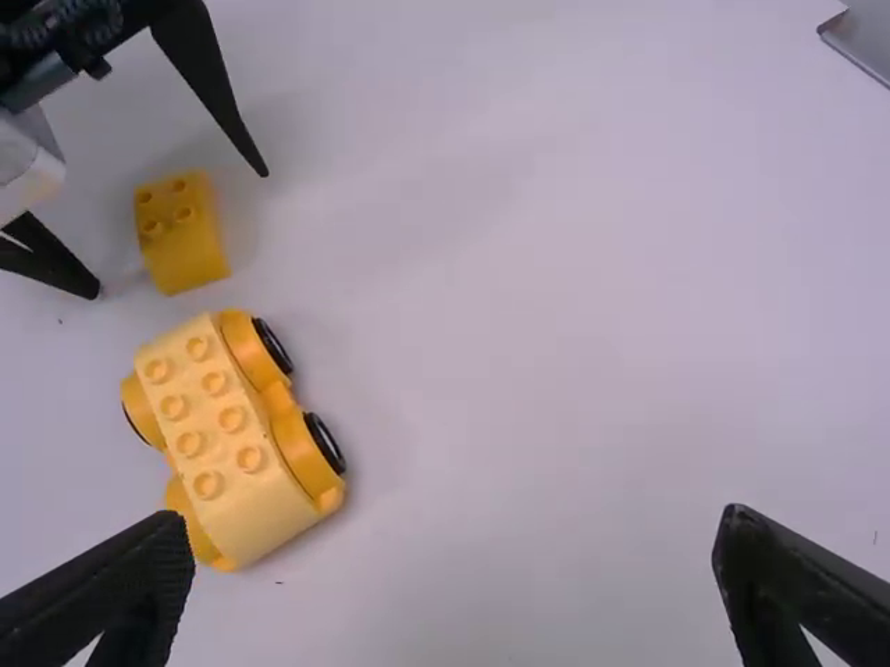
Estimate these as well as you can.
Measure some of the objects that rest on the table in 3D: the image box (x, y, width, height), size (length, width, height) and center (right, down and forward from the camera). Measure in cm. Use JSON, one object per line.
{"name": "yellow toy block", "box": [134, 172, 97, 124], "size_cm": [4.9, 3.5, 2.3], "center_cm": [-12.1, -4.6, 25.4]}

